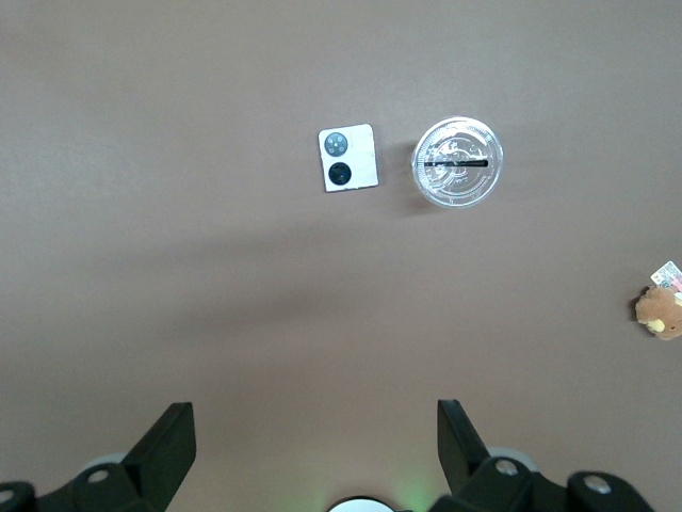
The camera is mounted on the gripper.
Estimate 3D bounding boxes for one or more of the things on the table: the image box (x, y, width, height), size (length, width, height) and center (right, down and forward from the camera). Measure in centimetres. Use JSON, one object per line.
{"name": "clear plastic cup lid", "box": [411, 117, 92, 91], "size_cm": [9.6, 9.1, 17.0], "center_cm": [12.8, -11.1, 49.8]}

